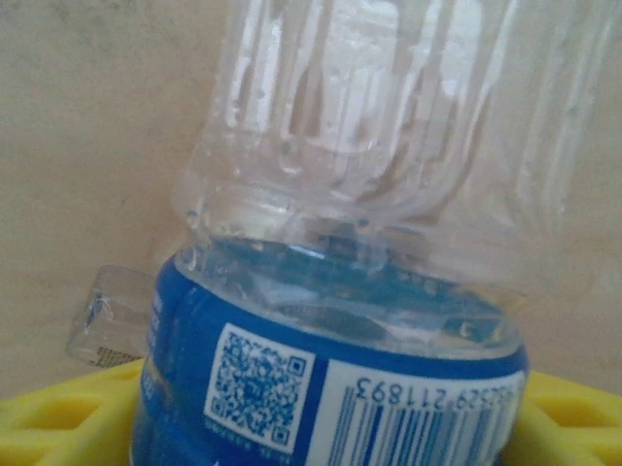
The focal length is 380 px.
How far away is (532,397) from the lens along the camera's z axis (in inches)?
2.74

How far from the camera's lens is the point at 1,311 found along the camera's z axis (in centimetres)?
17.5

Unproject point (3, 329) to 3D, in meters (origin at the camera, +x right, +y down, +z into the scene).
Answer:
(-0.146, 0.047, 0.176)

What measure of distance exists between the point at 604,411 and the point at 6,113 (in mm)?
215

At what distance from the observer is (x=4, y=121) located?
0.16 m

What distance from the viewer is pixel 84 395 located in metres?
0.07

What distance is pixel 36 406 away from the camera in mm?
67

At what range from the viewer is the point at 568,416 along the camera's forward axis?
7.1 centimetres

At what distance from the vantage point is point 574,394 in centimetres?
7.1

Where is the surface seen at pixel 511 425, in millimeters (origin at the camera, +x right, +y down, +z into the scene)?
(34, 34, 65)

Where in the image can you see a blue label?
(330,388)

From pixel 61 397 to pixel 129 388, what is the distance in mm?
12

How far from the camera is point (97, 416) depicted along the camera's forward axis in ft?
0.21
